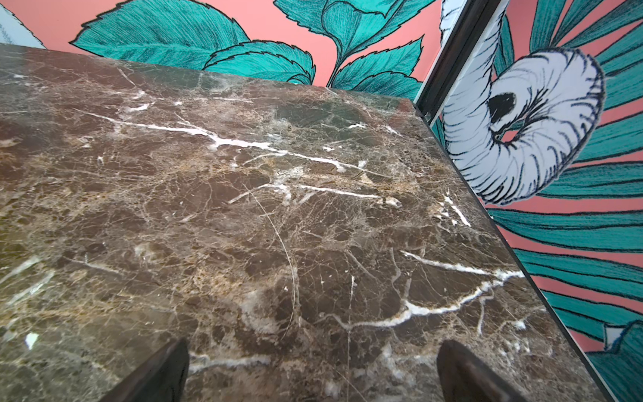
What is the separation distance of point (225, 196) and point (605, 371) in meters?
0.369

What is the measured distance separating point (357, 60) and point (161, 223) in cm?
35.8

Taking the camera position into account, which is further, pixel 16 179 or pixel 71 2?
pixel 71 2

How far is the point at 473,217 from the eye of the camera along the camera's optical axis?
10.41 inches

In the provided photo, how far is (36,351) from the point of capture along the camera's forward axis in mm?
123

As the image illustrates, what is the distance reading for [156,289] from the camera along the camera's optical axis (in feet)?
0.508

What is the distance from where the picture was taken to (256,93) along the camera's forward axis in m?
0.328

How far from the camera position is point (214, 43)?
356mm

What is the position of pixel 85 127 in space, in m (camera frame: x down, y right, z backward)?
(-0.065, -0.223, -0.229)

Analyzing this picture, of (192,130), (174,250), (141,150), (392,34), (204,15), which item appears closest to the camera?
(174,250)

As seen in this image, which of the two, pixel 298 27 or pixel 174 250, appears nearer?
pixel 174 250

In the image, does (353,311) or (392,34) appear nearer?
(353,311)

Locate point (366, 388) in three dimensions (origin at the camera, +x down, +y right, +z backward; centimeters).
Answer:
(10.4, 2.6, -14.7)

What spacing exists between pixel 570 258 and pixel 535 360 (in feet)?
0.453

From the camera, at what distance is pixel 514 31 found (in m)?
0.340

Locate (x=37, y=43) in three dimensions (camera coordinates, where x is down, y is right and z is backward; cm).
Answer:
(-19.2, -37.1, -31.9)

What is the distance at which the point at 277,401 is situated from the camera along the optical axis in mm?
133

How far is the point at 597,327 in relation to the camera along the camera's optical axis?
239mm

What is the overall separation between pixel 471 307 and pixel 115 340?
24.0 cm

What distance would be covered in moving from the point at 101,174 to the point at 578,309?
0.452 meters

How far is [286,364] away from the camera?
5.71 inches

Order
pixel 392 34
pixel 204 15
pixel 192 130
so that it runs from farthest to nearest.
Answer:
pixel 392 34 > pixel 204 15 > pixel 192 130

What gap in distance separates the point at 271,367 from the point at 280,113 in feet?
0.839
